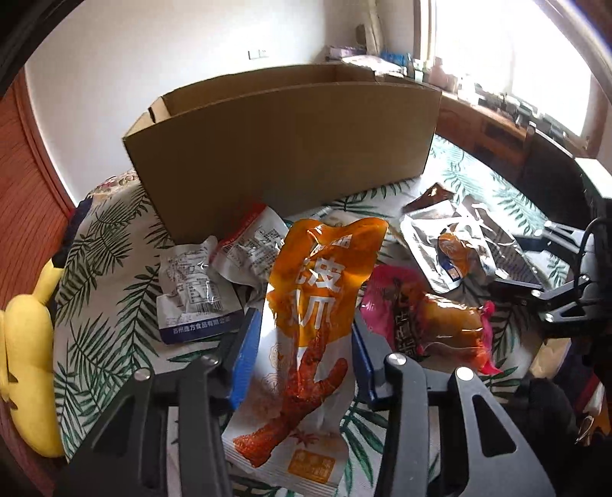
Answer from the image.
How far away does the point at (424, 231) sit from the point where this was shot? 0.172 m.
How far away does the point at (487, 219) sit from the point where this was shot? 0.166 m.
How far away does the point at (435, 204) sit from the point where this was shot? 0.200 m.
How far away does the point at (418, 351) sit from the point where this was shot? 0.115 m.
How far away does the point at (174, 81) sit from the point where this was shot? 1.203 m.
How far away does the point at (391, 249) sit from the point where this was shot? 0.193 m.
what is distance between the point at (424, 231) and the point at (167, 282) 0.209 m.
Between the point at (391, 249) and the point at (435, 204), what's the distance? 0.069 m.
